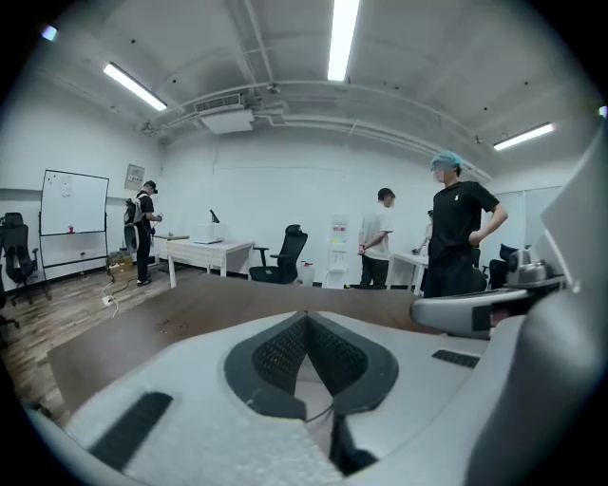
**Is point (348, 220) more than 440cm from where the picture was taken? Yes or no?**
no

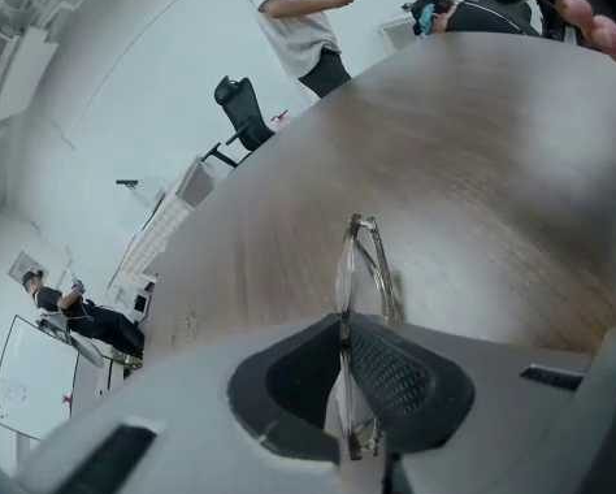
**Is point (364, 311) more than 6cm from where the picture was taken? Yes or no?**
yes

